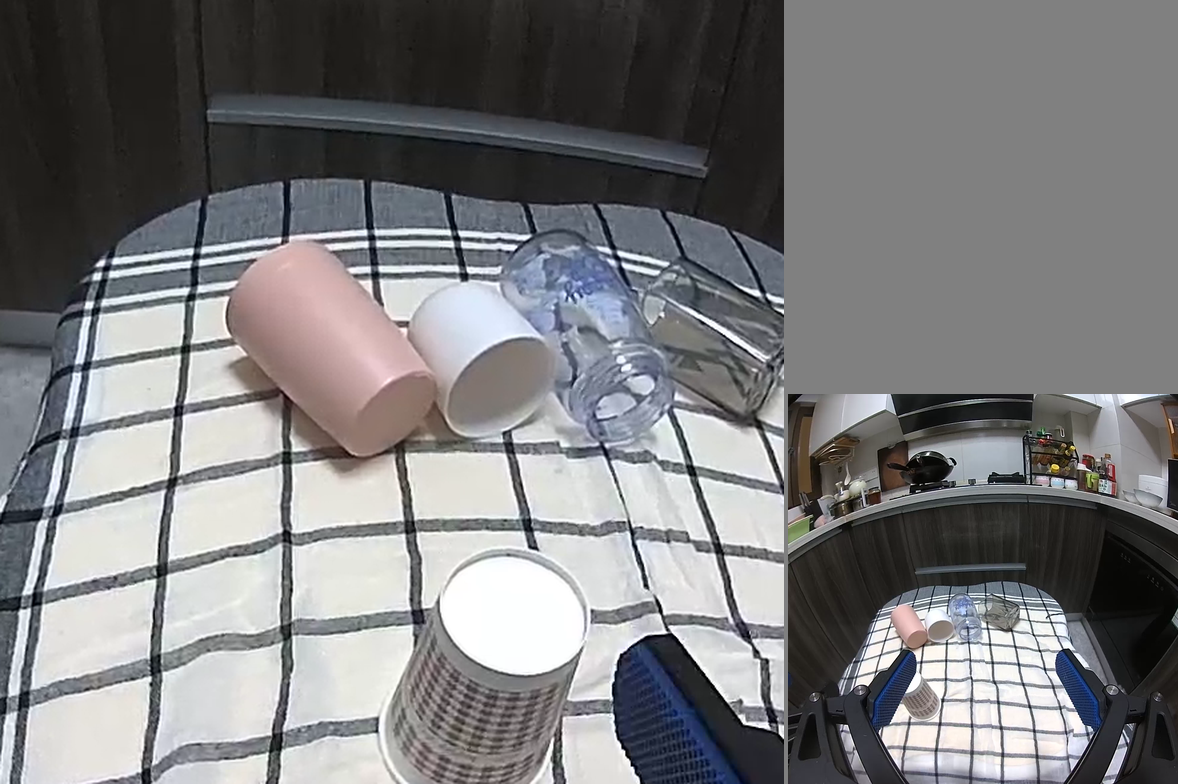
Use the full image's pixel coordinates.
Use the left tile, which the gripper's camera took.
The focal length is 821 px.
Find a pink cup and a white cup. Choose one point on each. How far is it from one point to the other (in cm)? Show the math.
Pink cup: pixel (328, 344), depth: about 40.2 cm
White cup: pixel (482, 358), depth: about 39.7 cm
Offset in the image plane: about 7.6 cm
Depth offset = 40.2 - 39.7 = 0.5 cm
Total distance = sqrt(offset in the image plane^2 + depth offset^2) = sqrt(7.6^2 + 0.5^2) = 7.6 cm
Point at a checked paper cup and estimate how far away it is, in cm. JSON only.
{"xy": [488, 682], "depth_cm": 24.0}
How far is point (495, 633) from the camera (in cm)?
24.7
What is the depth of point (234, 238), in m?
0.57
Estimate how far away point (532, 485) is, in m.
0.41
